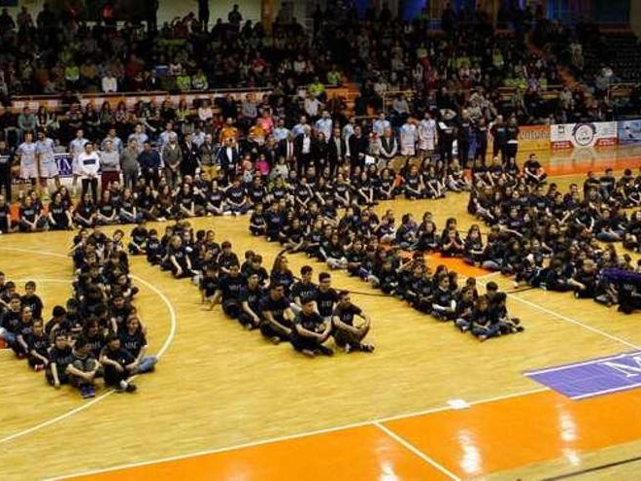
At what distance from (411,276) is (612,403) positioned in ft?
21.3

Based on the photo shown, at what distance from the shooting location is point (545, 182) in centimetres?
3581

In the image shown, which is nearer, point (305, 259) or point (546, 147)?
point (305, 259)

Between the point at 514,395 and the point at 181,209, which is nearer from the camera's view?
the point at 514,395

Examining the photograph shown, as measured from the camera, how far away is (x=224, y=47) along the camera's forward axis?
142 ft

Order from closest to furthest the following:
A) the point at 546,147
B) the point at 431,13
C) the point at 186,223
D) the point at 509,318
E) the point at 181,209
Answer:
1. the point at 509,318
2. the point at 186,223
3. the point at 181,209
4. the point at 546,147
5. the point at 431,13

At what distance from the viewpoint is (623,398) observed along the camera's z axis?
18235mm

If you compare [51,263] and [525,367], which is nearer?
[525,367]

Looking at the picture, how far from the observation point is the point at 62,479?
50.5 feet

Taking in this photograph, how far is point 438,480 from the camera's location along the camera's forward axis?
15.3 m

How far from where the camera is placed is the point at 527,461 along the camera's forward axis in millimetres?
15840

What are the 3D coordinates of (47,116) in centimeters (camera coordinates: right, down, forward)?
(-841, -383, 3540)

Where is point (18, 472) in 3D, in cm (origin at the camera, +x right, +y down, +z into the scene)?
(-410, 316, 1564)

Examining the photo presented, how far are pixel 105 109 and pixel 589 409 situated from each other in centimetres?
2253

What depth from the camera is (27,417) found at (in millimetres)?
17648

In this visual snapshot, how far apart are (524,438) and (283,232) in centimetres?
1282

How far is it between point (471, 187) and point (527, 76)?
1436 centimetres

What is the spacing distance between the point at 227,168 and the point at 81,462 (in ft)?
64.4

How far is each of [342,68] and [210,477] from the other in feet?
107

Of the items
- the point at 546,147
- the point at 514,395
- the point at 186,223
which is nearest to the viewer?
the point at 514,395

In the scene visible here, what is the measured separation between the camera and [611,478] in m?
15.2

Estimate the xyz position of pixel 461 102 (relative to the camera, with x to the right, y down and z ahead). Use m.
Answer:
(5.35, -5.22, 43.00)

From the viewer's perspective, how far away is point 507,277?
25.8 metres
